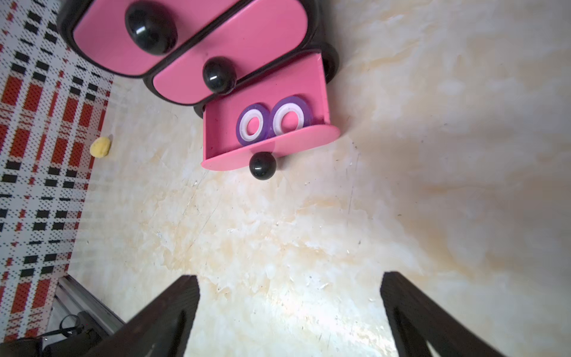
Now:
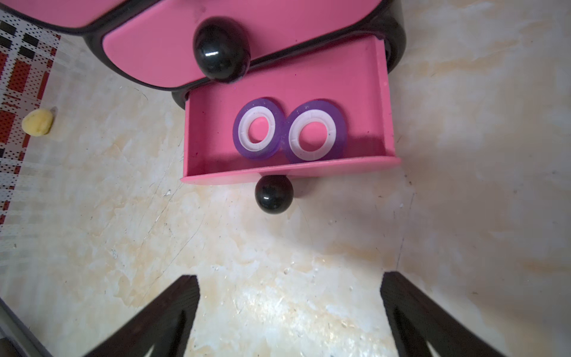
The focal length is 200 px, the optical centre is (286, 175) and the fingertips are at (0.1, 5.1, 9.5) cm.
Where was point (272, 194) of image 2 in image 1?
[259, 164]
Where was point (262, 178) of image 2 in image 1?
[253, 155]
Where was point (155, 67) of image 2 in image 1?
[184, 92]
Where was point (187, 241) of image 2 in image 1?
[210, 215]
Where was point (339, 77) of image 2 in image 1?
[303, 81]
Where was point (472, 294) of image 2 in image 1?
[398, 216]
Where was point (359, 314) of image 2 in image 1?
[326, 244]
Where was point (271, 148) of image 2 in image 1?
[262, 136]
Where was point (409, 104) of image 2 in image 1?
[354, 93]
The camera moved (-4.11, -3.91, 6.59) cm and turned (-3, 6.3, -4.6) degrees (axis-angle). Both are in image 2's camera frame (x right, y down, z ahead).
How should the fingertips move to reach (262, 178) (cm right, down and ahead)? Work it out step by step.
In image 1: (253, 155)
Lens distortion: small, but non-square pixels can throw off triangulation
Estimated depth ≈ 15.9 cm
Right of the camera = (x − centre x) × depth ÷ focal length = (262 − 286) × 15.9 ÷ 200 = -1.9 cm
Down from the camera = (y − centre y) × depth ÷ focal length = (178 − 175) × 15.9 ÷ 200 = 0.2 cm
From the fingertips = (right, down, depth) − fingertips = (-1.9, 0.2, 15.9) − (0.1, 5.1, 9.5) = (-2.0, -4.9, 6.4) cm
Would the fingertips close on that exact spot? no
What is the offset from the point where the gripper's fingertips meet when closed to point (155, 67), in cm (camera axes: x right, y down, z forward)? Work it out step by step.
In image 1: (184, 92)
Lens distortion: small
Corrected for the turn = (184, 92) rotated by (3, -6.3, 4.6) degrees = (160, 64)
Disparity in x = 160 − 155 = 5 px, too small to triangulate
Estimated depth ≈ 14.4 cm
Right of the camera ≈ -9.5 cm
Down from the camera ≈ -7.3 cm
From the fingertips = (right, down, depth) − fingertips = (-9.5, -7.3, 14.4) − (0.1, 5.1, 9.5) = (-9.6, -12.4, 4.9) cm
Would the fingertips close on that exact spot? no
